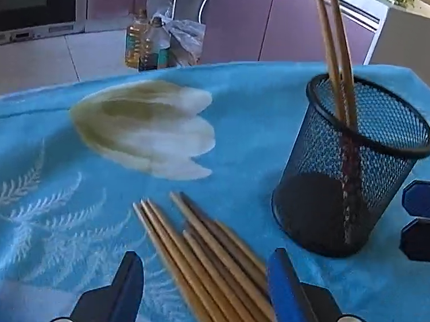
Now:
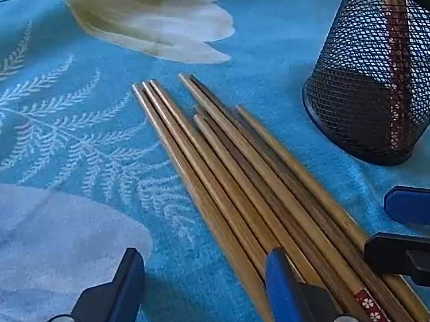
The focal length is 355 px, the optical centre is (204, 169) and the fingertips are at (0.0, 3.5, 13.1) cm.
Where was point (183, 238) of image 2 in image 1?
out of view
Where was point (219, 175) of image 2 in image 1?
[203, 280]
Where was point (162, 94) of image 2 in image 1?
[157, 212]
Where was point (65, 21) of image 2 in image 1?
[72, 139]
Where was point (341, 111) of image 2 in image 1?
[301, 219]
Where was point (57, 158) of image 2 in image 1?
[78, 267]
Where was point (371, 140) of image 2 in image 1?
[328, 239]
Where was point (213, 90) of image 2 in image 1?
[198, 206]
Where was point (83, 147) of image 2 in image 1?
[98, 258]
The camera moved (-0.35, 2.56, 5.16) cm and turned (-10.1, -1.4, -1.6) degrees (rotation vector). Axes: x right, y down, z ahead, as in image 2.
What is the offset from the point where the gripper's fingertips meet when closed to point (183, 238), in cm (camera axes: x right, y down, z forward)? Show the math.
Same point in image 1: out of view, so can't triangulate
Estimated depth ≈ 13.8 cm
Right of the camera = (x − centre x) × depth / focal length = (183 − 204) × 13.8 / 355 = -0.8 cm
Down from the camera = (y − centre y) × depth / focal length = (238 − 169) × 13.8 / 355 = 2.7 cm
From the fingertips = (right, down, depth) − fingertips = (-0.8, 2.7, 13.8) − (0.0, 3.5, 13.1) = (-0.8, -0.8, 0.7) cm
Between the fingers? maybe
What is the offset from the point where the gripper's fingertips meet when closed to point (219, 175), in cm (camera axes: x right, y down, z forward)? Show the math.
Same point in image 1: (203, 280)
Lens distortion: too large to triangulate
Estimated depth ≈ 15.8 cm
Right of the camera = (x − centre x) × depth / focal length = (219 − 204) × 15.8 / 355 = 0.7 cm
Down from the camera = (y − centre y) × depth / focal length = (175 − 169) × 15.8 / 355 = 0.3 cm
From the fingertips = (right, down, depth) − fingertips = (0.7, 0.3, 15.8) − (0.0, 3.5, 13.1) = (0.7, -3.2, 2.7) cm
Between the fingers? no
